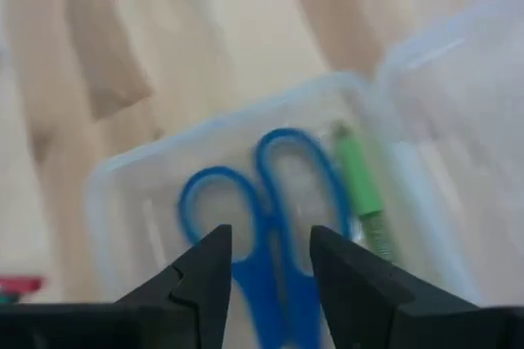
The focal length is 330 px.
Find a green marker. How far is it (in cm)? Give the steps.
Location: (356, 177)
Opposite edges: (351, 200), (375, 190)
Span in pixels = sqrt((375 - 351)^2 + (200 - 190)^2) = 26 px
True span ≈ 1.2 cm
Depth = focal length * true span / span in pixels = 330 * 1.2 / 26 = 15.2 cm
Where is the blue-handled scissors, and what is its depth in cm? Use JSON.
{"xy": [296, 329], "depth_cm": 13.7}
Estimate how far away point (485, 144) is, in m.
0.142
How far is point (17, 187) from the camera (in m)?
0.191
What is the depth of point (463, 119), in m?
0.145
